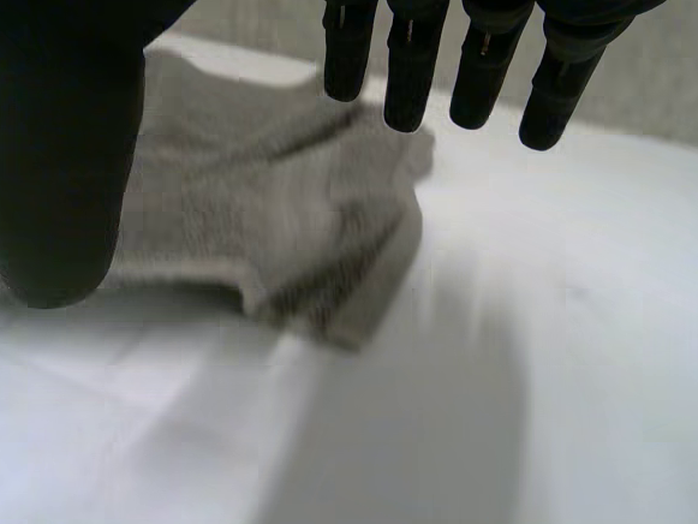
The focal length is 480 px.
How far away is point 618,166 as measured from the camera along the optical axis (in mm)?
457

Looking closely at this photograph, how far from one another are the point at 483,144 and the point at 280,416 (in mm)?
351

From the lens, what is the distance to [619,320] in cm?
24.7

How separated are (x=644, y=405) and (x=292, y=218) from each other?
19.2 cm

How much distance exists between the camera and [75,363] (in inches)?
7.02

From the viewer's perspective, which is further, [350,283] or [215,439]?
[350,283]

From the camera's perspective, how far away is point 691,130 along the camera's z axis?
0.542m

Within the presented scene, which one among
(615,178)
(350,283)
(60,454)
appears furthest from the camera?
(615,178)

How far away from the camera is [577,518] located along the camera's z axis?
16.1cm

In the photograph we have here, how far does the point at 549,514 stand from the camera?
6.32 inches

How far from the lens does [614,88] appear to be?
1.782ft

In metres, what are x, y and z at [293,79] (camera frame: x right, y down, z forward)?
(-0.066, -0.216, 0.560)

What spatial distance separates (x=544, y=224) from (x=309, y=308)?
19.0 cm

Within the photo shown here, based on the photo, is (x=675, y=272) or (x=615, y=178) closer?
(x=675, y=272)

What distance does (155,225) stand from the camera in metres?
0.247

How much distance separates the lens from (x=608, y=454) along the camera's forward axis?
181 mm

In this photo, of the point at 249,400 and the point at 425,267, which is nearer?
the point at 249,400

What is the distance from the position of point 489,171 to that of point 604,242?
0.110 m

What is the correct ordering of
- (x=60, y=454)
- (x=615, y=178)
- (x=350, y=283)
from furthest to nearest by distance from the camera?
1. (x=615, y=178)
2. (x=350, y=283)
3. (x=60, y=454)

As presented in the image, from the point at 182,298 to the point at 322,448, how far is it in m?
0.096

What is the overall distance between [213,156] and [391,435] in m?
0.222

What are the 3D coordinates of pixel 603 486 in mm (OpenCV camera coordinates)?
(91, 80, 171)

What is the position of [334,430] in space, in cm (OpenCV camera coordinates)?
(-0.5, 6.2, 17.3)
